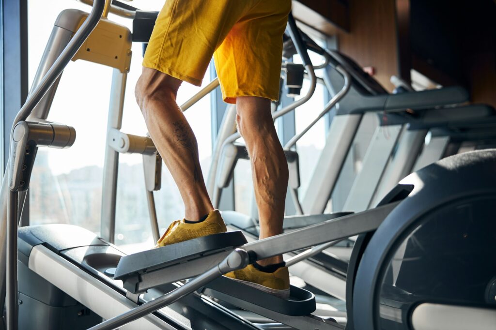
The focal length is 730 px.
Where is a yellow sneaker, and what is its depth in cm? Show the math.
Position in the image: (192, 229)
Endpoints: (157, 242), (223, 220)
Size in pixels = sqrt((223 - 157)^2 + (242 - 220)^2) = 70 px
Physical size ≈ 17.9 cm
Depth = focal length * physical size / size in pixels = 730 * 17.9 / 70 = 186.7 cm
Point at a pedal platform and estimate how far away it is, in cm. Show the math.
Position in the image: (174, 255)
Endpoints: (114, 276), (242, 234)
Size in pixels = sqrt((242 - 114)^2 + (276 - 234)^2) = 135 px
Physical size ≈ 33.8 cm
Depth = focal length * physical size / size in pixels = 730 * 33.8 / 135 = 182.8 cm
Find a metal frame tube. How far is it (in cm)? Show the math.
Position in the image: (274, 245)
Endpoints: (137, 284), (399, 201)
Size in pixels = sqrt((399 - 137)^2 + (284 - 201)^2) = 275 px
Physical size ≈ 63.6 cm
Depth = focal length * physical size / size in pixels = 730 * 63.6 / 275 = 168.8 cm
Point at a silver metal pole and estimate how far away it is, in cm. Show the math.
Position in the image: (112, 158)
Endpoints: (106, 238), (118, 68)
Size in pixels = sqrt((118 - 106)^2 + (238 - 68)^2) = 170 px
Physical size ≈ 55.8 cm
Depth = focal length * physical size / size in pixels = 730 * 55.8 / 170 = 239.6 cm
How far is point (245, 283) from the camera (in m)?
1.884
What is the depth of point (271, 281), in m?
1.891
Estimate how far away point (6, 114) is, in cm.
277.8
